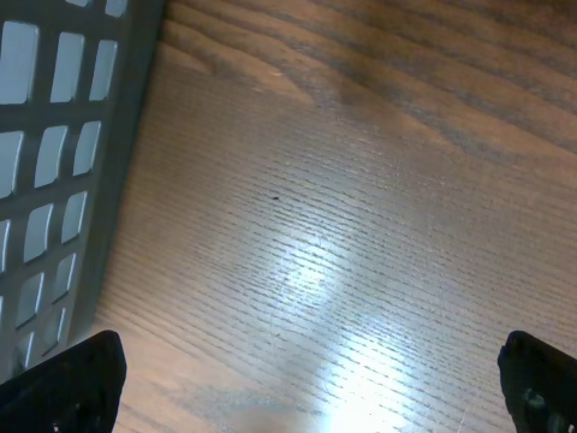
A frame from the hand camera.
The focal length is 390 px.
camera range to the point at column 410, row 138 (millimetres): 193
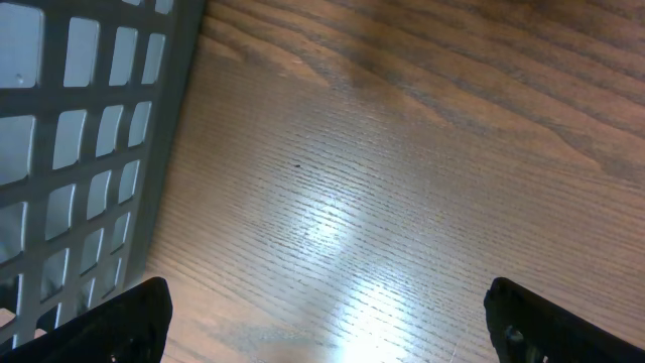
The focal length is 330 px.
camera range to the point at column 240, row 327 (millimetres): 270
